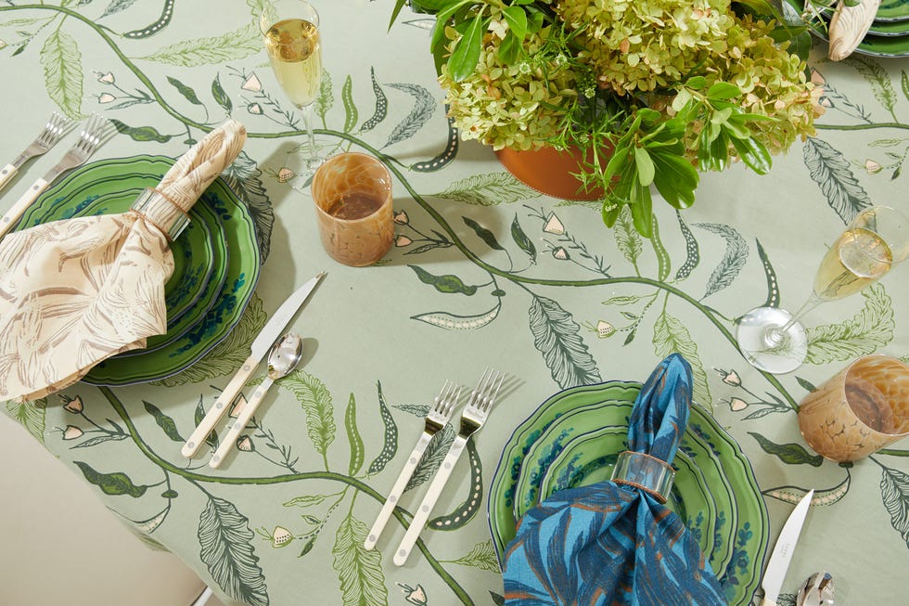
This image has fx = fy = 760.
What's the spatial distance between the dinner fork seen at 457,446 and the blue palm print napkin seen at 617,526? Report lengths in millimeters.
The distance is about 170 millimeters.
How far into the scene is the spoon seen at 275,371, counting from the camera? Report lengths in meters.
The depth is 0.786 meters.
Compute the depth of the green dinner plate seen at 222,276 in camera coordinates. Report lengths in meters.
Roughly 0.808 meters from the viewpoint.
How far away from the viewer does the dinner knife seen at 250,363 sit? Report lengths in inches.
Its depth is about 31.0 inches.
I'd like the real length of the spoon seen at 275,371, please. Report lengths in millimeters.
About 164 millimeters.
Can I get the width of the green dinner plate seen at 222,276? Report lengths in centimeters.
Around 22.7 centimeters across.
